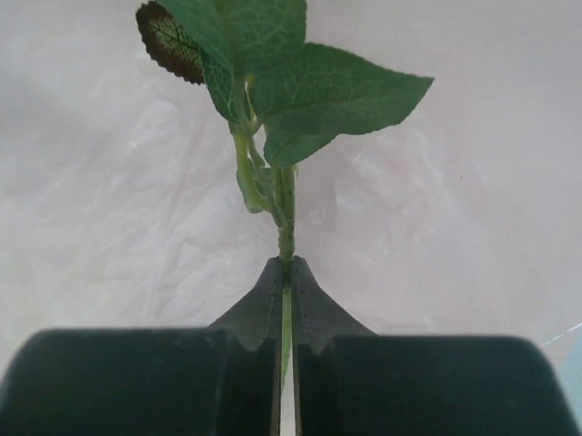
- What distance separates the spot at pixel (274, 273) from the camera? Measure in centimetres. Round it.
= 12
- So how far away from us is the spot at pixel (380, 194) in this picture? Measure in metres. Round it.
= 0.22
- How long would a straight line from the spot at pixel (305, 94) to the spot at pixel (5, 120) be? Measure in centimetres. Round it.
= 22
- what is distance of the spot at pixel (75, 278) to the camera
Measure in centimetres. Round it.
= 24
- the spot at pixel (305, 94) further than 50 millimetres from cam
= yep
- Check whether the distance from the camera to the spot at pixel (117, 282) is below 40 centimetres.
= yep
